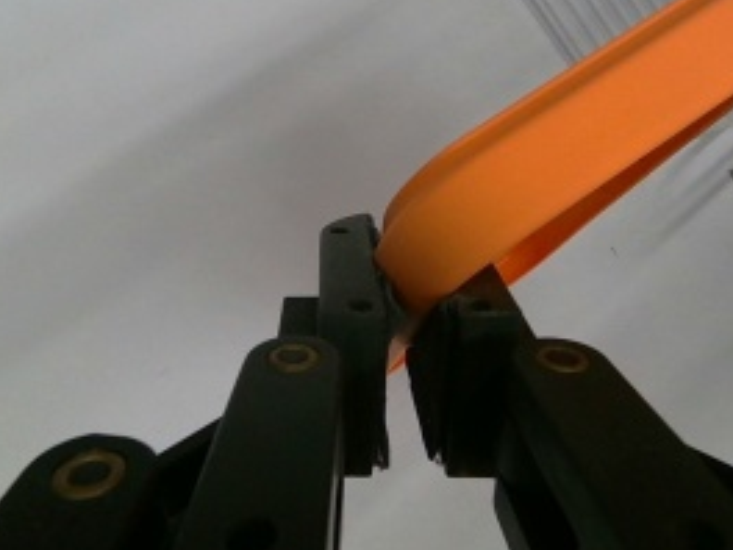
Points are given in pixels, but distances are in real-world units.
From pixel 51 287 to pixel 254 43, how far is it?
0.12 m

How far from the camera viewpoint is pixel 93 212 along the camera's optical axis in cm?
22.0

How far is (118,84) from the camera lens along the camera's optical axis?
225 mm

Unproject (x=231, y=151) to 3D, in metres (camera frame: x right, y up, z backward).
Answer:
(-0.053, 0.049, -0.235)

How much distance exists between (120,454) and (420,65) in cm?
23.2

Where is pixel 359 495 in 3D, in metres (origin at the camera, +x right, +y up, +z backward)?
(-0.003, -0.087, -0.239)

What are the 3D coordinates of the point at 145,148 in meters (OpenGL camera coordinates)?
(-0.084, 0.048, -0.226)

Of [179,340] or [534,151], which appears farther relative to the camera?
[179,340]

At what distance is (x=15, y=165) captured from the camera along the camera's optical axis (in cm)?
21.3

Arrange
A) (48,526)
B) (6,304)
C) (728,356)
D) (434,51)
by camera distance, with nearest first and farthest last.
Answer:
(48,526)
(6,304)
(434,51)
(728,356)

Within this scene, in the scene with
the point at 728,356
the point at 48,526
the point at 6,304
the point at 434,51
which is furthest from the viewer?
the point at 728,356

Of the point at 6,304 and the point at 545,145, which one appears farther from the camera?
the point at 6,304

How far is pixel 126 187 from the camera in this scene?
0.22 m

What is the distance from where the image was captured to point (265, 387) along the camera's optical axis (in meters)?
0.07

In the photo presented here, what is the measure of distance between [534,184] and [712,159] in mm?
281

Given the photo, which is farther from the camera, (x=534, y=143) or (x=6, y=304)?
(x=6, y=304)

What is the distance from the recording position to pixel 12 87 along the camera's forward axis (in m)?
0.21

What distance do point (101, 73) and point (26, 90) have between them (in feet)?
0.09

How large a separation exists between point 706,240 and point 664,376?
0.231 feet

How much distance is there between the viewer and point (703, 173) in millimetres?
298

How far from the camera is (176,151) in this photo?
22.9cm

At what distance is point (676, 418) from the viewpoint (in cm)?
28.3
